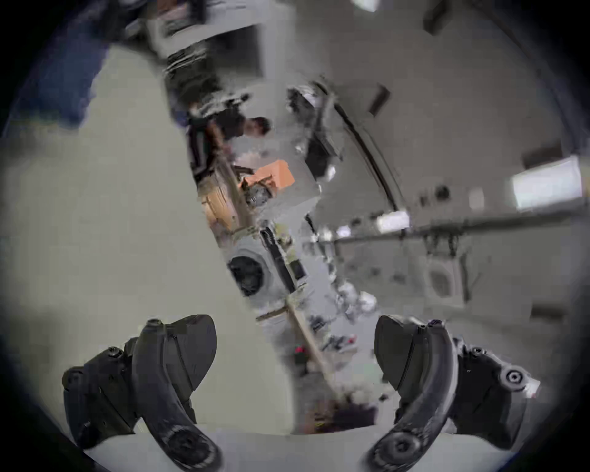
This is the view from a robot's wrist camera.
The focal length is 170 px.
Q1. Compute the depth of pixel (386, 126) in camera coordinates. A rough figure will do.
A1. 410cm.

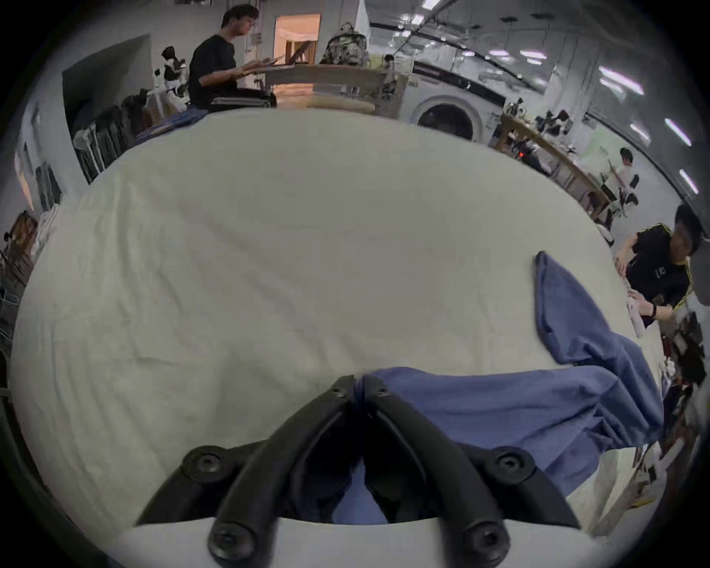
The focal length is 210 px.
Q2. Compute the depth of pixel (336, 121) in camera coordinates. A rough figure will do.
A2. 46cm.

